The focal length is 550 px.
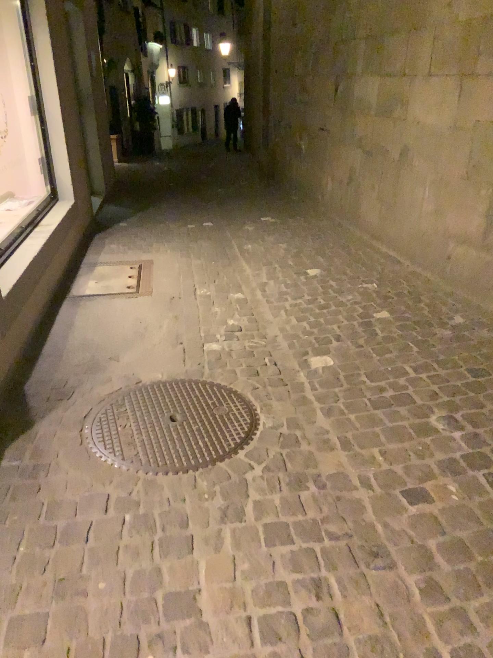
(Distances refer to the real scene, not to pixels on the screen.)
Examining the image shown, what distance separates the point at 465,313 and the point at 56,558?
250 centimetres

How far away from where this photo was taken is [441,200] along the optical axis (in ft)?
11.8

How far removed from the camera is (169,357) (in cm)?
286

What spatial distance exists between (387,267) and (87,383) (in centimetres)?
240

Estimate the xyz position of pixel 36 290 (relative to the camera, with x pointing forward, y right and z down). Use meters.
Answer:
(3.08, -1.18, -0.18)

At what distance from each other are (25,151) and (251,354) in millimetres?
2236

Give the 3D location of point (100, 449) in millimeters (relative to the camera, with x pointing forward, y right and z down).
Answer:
(2135, -569, 500)

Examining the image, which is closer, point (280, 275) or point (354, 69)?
point (280, 275)

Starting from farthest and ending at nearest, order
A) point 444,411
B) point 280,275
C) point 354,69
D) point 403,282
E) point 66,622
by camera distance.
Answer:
1. point 354,69
2. point 280,275
3. point 403,282
4. point 444,411
5. point 66,622

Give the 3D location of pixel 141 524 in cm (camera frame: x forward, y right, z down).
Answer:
(178, -34, 66)

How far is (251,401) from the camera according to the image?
247 cm

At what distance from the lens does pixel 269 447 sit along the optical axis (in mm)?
2152

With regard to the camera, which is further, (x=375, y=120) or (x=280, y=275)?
(x=375, y=120)

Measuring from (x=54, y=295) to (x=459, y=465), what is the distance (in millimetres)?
2586

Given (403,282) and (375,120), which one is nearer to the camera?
(403,282)

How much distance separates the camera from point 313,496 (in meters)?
1.89

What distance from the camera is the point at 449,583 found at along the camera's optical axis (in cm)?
155

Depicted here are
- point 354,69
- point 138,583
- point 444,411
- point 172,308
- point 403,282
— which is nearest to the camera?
point 138,583

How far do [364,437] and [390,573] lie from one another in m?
0.65

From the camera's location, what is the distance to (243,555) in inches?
65.4

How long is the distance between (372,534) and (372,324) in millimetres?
1601

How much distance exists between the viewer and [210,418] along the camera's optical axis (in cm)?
233

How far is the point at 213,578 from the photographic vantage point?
1.59 m
